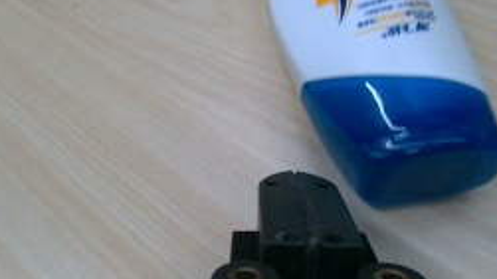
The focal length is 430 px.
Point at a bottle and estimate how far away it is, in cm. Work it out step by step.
Location: (383, 70)
Edge pixels: (301, 93), (457, 24)
Apparent size = √((457 - 301)² + (93 - 24)²) = 171 px
True size ≈ 5.4 cm
Depth = focal length · true size / apparent size = 430 · 5.4 / 171 = 13.6 cm
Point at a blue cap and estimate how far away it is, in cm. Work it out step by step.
Location: (406, 129)
Edge pixels: (326, 148), (494, 120)
Apparent size = √((494 - 326)² + (148 - 120)²) = 170 px
True size ≈ 4.6 cm
Depth = focal length · true size / apparent size = 430 · 4.6 / 170 = 11.6 cm
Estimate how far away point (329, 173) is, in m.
0.149
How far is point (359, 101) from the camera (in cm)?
12.5
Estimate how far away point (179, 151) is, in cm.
16.2
